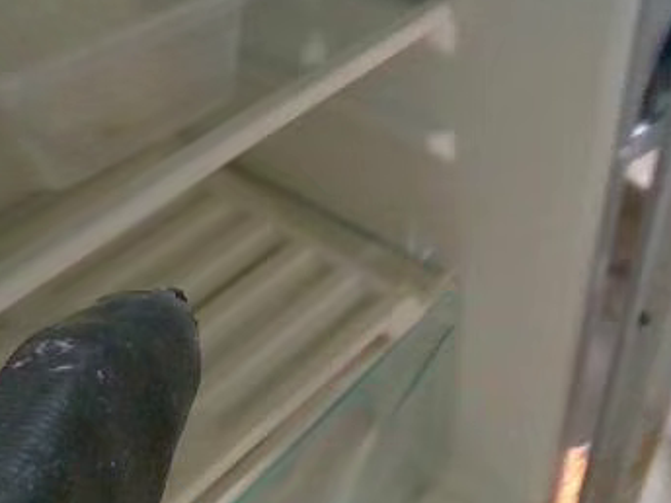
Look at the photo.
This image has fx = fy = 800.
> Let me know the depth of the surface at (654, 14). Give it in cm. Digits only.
31.1
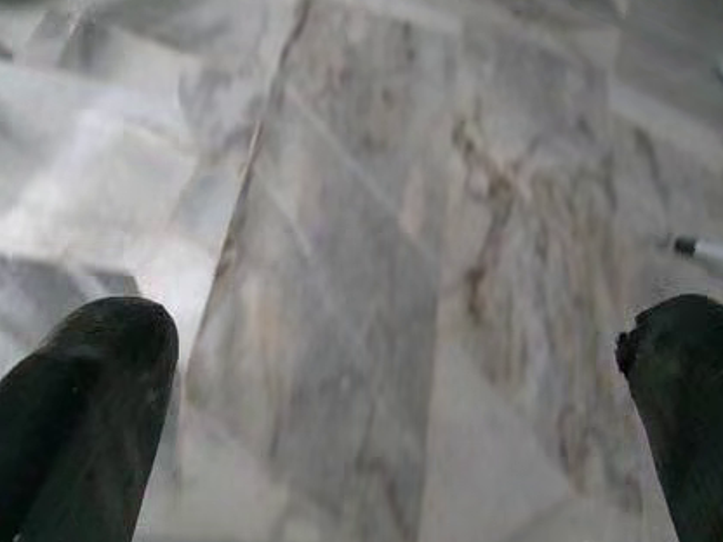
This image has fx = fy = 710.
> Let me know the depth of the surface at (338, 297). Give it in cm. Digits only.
96.1
